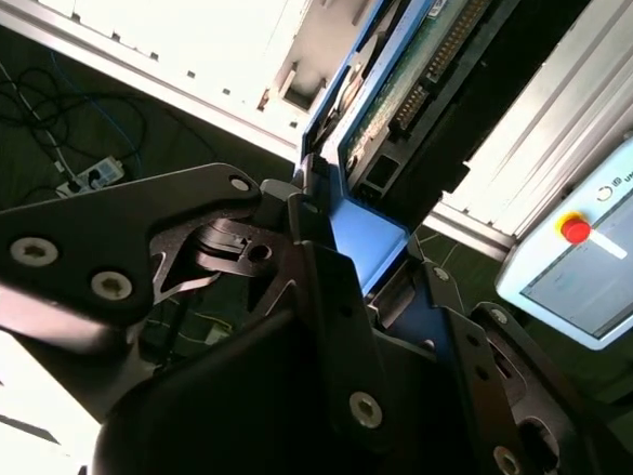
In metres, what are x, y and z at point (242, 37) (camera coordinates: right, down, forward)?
(-0.074, -0.203, 0.429)

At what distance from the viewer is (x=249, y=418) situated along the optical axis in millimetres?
64

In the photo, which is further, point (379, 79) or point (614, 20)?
point (614, 20)

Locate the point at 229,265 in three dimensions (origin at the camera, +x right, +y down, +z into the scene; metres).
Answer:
(-0.022, 0.007, 0.110)

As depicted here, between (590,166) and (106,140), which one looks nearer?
(590,166)

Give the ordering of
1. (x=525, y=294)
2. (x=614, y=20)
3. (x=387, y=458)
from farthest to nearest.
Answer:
(x=525, y=294) > (x=614, y=20) > (x=387, y=458)

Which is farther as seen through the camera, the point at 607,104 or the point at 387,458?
the point at 607,104

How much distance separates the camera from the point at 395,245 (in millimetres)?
128

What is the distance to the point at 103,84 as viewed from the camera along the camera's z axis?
124.5 centimetres

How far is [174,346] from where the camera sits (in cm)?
176.1

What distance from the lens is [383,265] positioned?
0.431 feet

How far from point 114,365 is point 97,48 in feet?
1.51

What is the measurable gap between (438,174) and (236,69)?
1.247 ft

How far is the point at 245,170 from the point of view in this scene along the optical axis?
139.3 centimetres

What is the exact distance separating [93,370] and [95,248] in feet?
0.07

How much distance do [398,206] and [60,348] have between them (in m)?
0.09

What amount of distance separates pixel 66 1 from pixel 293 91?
235 millimetres

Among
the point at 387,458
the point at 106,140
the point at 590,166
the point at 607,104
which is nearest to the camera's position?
the point at 387,458

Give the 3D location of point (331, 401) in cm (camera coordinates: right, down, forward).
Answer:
(0.2, 2.5, 6.5)

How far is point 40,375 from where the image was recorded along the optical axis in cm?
6.4

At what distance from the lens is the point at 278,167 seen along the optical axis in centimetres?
138.6

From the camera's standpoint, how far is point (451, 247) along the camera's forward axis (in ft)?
5.16
